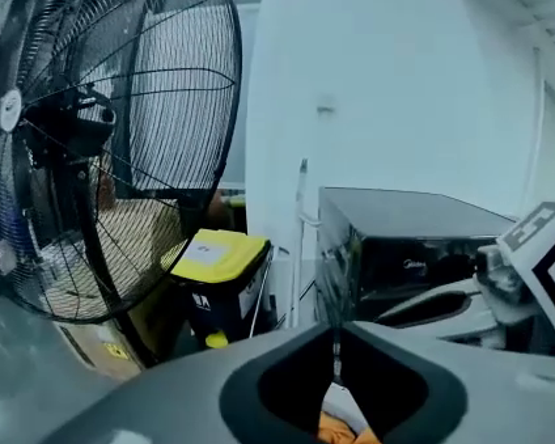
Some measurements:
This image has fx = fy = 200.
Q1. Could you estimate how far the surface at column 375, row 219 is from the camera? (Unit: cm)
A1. 36.5

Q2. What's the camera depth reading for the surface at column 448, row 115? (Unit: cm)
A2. 79.2

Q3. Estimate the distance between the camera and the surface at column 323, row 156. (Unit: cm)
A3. 93.5

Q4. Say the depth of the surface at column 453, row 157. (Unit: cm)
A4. 87.2

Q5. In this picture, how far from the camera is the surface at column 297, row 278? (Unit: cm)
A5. 58.4

